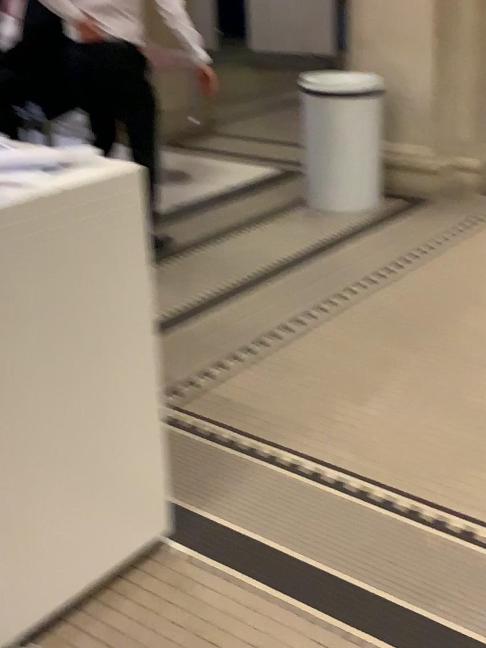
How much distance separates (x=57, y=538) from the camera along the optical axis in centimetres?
214

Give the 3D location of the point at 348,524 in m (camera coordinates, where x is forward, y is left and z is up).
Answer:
(2.45, -0.28, -0.53)

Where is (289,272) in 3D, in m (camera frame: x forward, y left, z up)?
(4.21, -0.21, 0.24)

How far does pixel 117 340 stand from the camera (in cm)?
214

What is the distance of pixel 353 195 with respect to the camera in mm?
4824

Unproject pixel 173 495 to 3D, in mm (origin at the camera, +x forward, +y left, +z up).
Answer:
(2638, 193, -478)

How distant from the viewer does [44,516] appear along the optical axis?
2.09 metres

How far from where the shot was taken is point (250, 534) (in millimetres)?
2435

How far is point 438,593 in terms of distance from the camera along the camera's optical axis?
2183 millimetres

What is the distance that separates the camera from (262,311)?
3.81 metres

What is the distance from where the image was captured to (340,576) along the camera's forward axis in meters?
2.25

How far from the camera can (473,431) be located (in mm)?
2840

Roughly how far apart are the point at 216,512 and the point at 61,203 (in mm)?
1036

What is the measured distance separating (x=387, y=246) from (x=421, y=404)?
161cm
